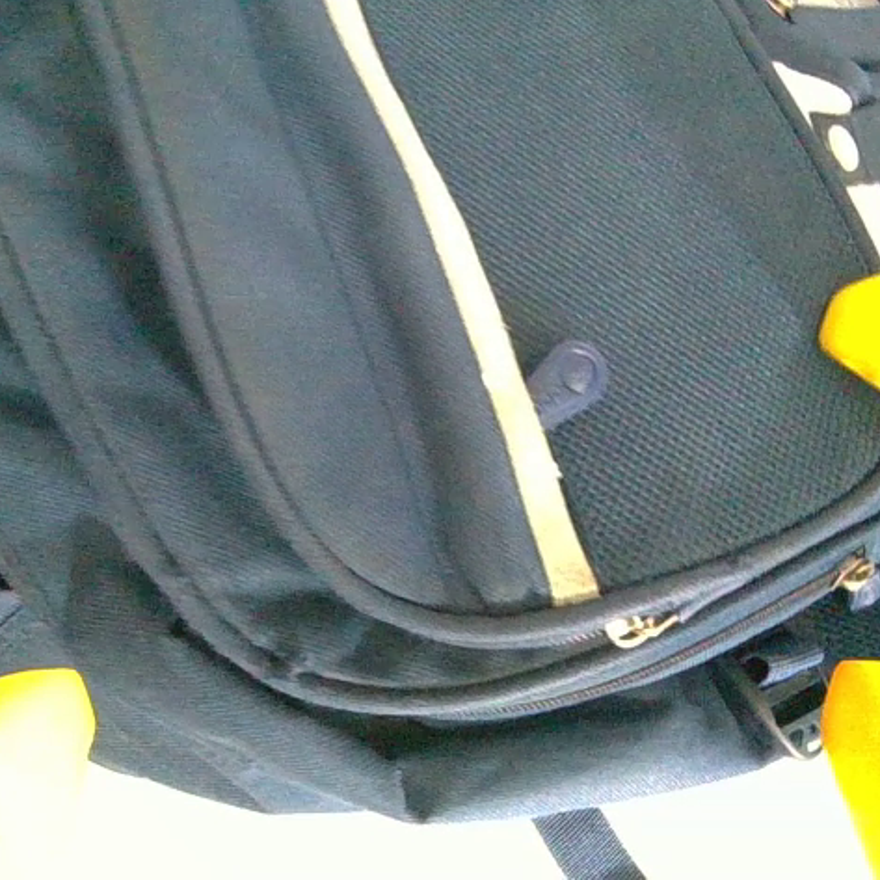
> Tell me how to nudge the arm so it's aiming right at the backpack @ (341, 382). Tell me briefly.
Adjust 1.9 cm left and 2.0 cm up.
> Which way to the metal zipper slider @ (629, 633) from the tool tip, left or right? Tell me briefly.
From what I can see, right.
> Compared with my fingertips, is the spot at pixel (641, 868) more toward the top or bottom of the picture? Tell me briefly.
The spot at pixel (641, 868) is closer to the bottom edge than the fingertips.
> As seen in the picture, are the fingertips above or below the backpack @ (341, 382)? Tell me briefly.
In the picture, the fingertips are below the backpack @ (341, 382).
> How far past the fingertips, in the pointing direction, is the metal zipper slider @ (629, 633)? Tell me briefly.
Roughly 5.5 cm ahead of the tips.
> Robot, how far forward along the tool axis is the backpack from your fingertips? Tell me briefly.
Approximately 5.9 cm.
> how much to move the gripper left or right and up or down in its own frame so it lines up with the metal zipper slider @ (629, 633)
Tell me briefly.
Move the gripper 4.1 cm right and 3.6 cm down.
